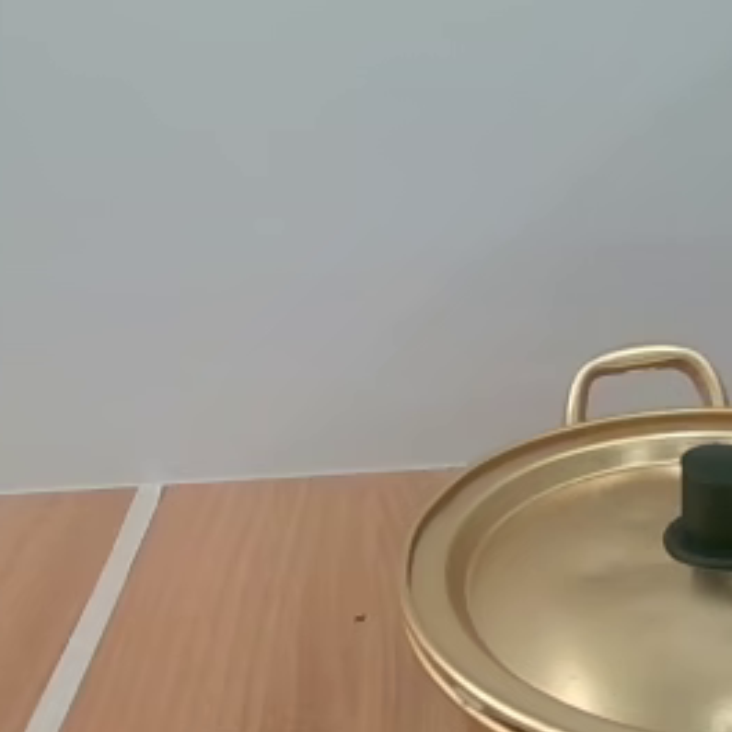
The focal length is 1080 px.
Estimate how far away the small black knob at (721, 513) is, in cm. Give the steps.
Real size ≈ 3.1 cm
Edge pixels: (715, 566), (730, 446)
Size in the image = √((730 - 715)² + (566 - 446)²) = 121 px
Depth = focal length · real size / size in the image = 1080 · 3.1 / 121 = 27.7 cm
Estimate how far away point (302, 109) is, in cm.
42.1
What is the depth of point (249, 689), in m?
0.369
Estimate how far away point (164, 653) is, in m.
0.392
